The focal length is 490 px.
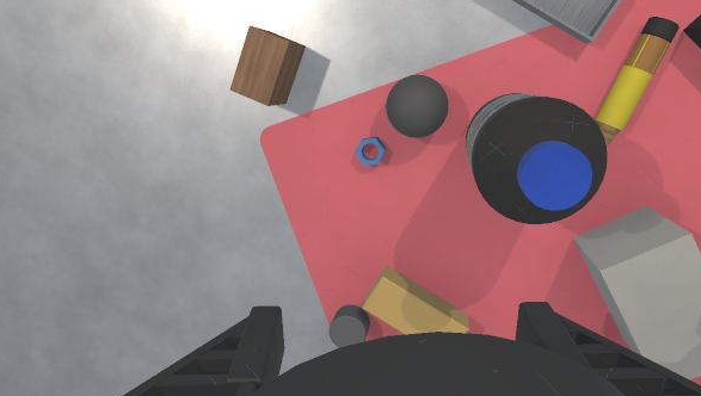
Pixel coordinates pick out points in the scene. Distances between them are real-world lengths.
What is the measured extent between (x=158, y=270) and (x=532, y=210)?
32.3 centimetres

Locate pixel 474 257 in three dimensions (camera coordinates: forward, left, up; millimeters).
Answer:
(378, -96, -46)

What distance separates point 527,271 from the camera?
1.224 feet

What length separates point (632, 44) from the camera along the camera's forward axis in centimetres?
32.6

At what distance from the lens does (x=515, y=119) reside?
247 millimetres

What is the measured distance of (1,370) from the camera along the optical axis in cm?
49.3

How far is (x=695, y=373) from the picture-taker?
300 millimetres

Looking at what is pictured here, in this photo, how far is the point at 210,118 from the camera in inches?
15.48

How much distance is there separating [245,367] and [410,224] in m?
0.286

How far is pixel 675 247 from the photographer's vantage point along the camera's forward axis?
0.938 ft

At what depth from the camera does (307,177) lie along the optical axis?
38.9 centimetres

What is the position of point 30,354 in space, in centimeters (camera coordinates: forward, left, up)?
(48.2, 30.8, -15.2)

